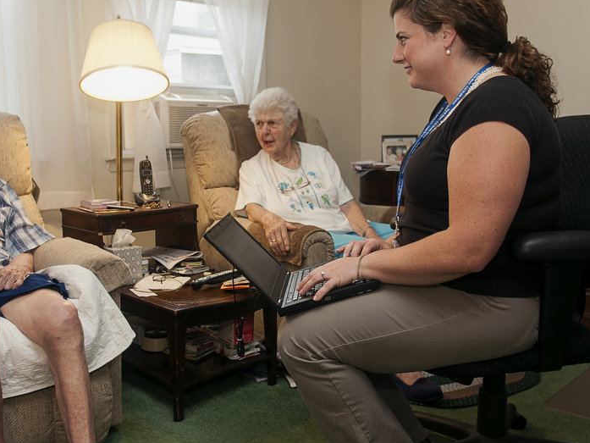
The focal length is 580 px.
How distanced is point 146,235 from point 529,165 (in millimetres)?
2091

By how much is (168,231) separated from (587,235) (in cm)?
193

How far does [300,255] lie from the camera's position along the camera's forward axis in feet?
6.90

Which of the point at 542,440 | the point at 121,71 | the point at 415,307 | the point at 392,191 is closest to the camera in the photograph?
the point at 415,307

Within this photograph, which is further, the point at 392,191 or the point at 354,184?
the point at 354,184

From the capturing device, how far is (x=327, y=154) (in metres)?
2.72

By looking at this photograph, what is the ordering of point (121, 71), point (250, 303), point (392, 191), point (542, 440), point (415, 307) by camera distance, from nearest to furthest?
point (415, 307) → point (542, 440) → point (250, 303) → point (121, 71) → point (392, 191)

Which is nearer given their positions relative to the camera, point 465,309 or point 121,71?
point 465,309

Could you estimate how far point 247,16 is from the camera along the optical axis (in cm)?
325

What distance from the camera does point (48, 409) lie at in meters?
1.51

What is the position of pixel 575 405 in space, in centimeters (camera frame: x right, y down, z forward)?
(93, 61, 202)

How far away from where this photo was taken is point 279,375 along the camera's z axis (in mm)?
2212

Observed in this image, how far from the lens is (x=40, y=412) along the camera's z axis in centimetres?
150

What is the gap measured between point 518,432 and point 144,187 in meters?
1.71

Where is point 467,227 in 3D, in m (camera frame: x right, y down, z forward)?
(0.33, 0.01, 1.15)

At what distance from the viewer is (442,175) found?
4.06ft

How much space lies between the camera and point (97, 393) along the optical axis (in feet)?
5.26

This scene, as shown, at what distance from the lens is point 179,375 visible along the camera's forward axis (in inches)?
72.2

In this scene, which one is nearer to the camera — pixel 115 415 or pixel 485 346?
pixel 485 346

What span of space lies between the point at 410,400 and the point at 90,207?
1.44 meters

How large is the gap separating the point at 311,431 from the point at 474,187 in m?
1.01

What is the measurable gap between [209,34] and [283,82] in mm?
573

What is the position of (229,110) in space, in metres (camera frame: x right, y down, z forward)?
(-0.31, -0.53, 2.76)
